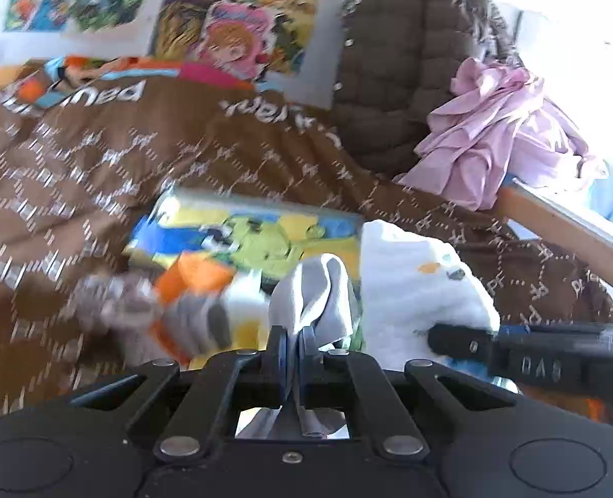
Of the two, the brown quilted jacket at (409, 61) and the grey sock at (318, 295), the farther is the brown quilted jacket.
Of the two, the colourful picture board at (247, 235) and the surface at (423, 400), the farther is the colourful picture board at (247, 235).
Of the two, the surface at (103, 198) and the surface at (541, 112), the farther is the surface at (541, 112).
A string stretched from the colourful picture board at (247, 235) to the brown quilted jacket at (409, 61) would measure 66.1 cm.
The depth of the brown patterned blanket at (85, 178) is 54.3 cm.
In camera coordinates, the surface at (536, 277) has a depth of 47.7 cm.
